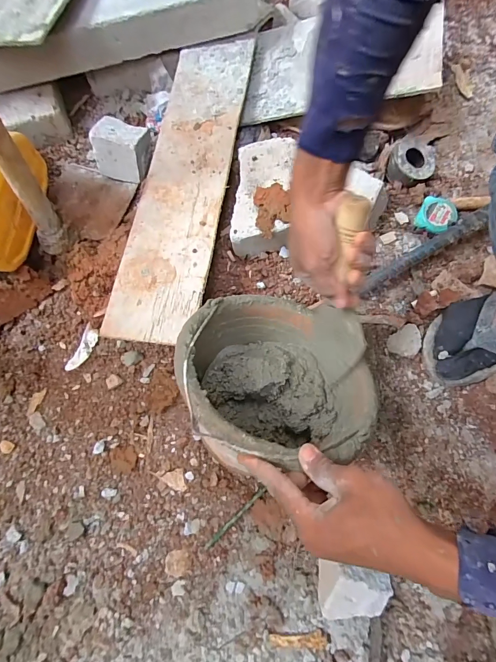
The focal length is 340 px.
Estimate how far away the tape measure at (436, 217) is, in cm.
61.3
